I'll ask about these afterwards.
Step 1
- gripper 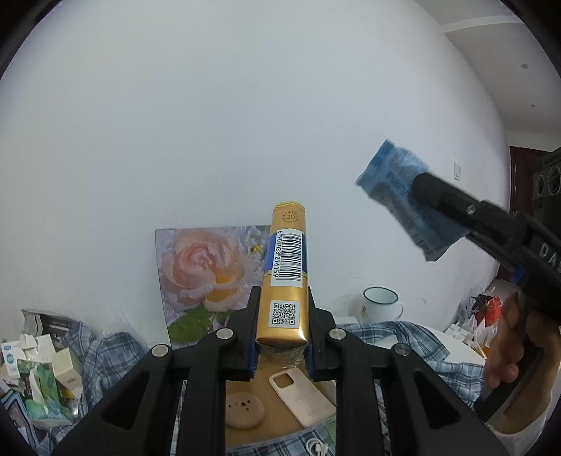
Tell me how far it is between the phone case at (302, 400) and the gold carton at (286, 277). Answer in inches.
14.2 inches
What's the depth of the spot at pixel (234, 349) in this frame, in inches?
2.9 inches
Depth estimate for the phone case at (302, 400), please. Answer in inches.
12.4 inches
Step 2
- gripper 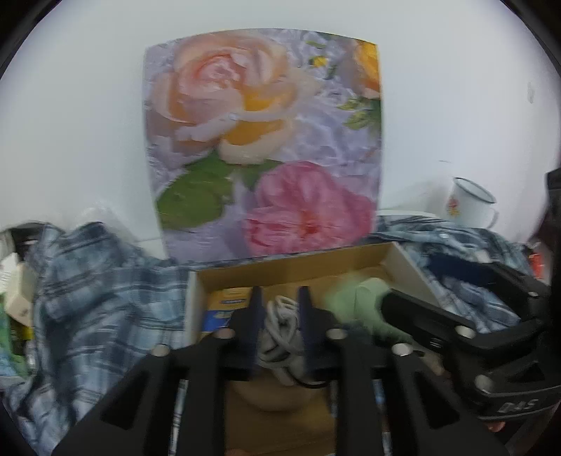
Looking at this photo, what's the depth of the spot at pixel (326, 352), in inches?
2.8 inches
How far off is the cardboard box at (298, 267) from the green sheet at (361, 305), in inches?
3.2 inches
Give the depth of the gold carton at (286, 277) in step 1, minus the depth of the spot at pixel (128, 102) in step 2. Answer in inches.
-3.7 inches
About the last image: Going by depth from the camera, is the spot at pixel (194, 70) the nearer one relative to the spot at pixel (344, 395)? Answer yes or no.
no
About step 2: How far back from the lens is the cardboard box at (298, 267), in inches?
9.2 inches
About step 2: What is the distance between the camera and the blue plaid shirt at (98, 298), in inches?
7.5 inches
